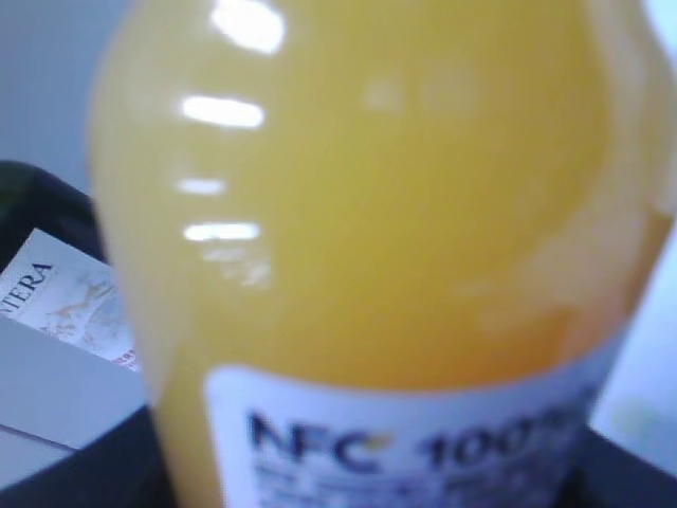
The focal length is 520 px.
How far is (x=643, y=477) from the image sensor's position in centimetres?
6.8

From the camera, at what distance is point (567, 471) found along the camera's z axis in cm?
7.0

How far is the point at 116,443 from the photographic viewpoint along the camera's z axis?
0.250 feet

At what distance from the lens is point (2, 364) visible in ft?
1.02

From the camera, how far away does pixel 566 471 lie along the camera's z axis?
2.75 inches

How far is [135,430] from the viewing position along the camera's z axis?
0.08m

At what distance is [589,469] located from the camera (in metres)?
0.07

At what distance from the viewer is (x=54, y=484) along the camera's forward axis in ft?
0.21
